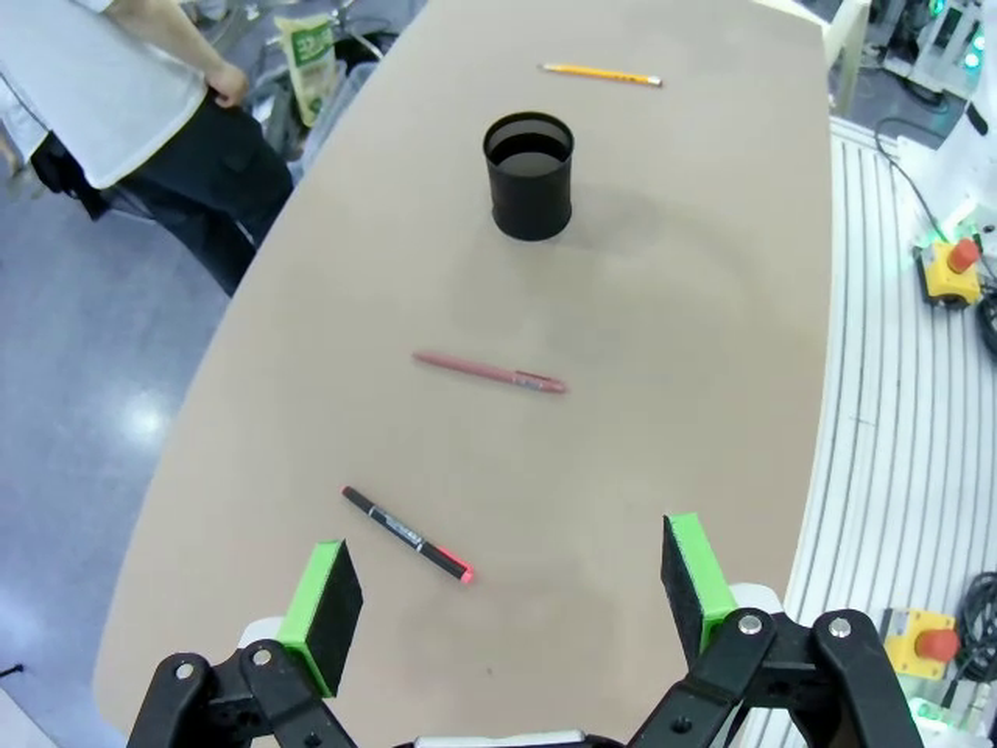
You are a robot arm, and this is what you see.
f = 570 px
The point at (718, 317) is 0 millimeters above the tabletop.
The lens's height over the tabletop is 474 millimeters.
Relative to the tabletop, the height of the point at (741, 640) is 370 millimeters.
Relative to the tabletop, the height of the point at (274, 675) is 379 millimeters.
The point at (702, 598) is 355 millimeters above the tabletop.
